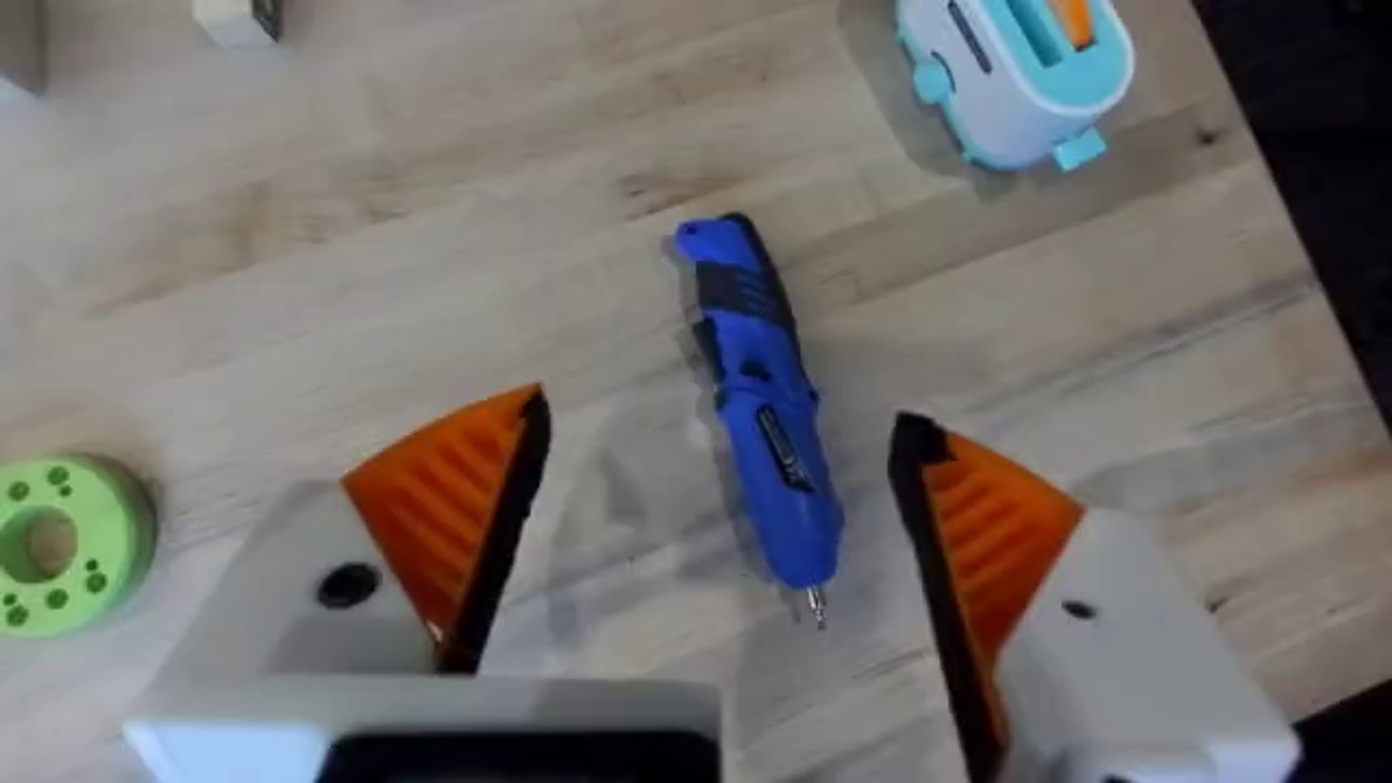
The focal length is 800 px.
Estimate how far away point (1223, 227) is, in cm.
48.3
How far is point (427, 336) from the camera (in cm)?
43.8
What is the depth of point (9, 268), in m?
0.43
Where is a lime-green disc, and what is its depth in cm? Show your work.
Position in the image: (75, 501)
Edges: (77, 455), (77, 627)
Size in pixels = 627 - 455 = 172 px
Physical size ~ 8.4 cm
Depth = focal length * physical size / size in pixels = 800 * 8.4 / 172 = 39.1 cm
